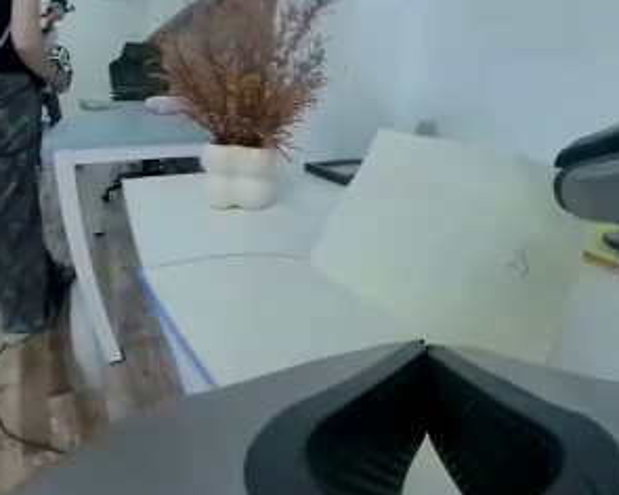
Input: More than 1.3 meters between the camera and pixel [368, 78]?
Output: no
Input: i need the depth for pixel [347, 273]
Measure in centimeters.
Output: about 27.6 centimeters
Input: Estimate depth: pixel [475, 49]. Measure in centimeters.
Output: about 50.5 centimeters
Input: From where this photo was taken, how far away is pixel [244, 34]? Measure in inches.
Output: about 11.4 inches
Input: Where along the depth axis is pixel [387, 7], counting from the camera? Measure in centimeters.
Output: about 55.9 centimeters
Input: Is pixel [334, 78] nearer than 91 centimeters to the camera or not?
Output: yes
